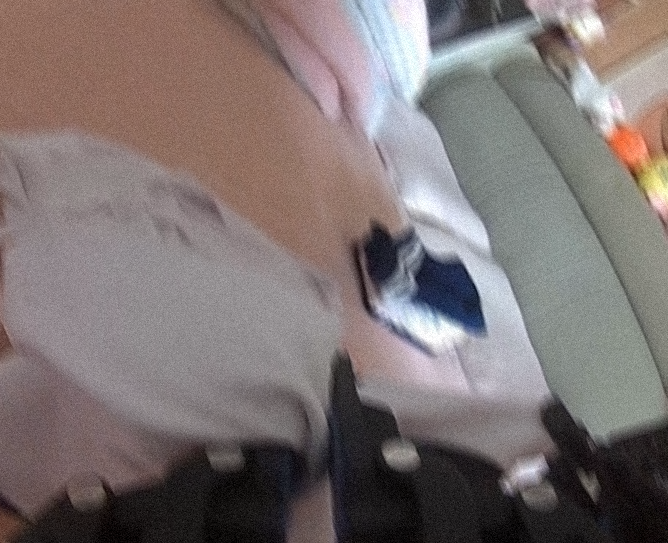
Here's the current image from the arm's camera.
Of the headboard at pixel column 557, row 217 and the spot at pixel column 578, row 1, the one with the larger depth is the spot at pixel column 578, row 1.
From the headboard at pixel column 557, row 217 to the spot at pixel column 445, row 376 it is 699 mm.
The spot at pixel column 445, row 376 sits 715 mm from the camera.
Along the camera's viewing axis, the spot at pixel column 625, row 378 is 912 mm out.
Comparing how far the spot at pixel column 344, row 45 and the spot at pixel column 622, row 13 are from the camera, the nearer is the spot at pixel column 344, row 45.
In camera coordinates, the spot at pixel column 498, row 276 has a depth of 1104 mm.
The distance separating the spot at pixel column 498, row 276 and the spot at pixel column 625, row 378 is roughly 433 mm.
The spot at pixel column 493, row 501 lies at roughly 68 mm from the camera.
